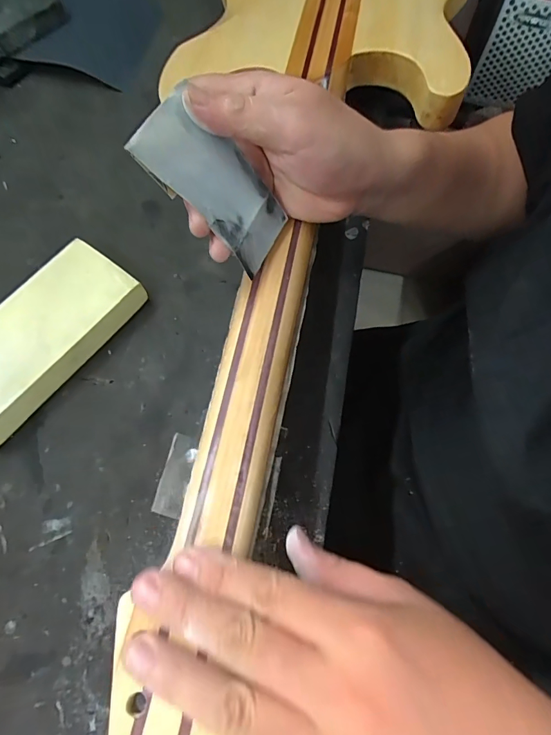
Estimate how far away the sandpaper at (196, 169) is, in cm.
26.2
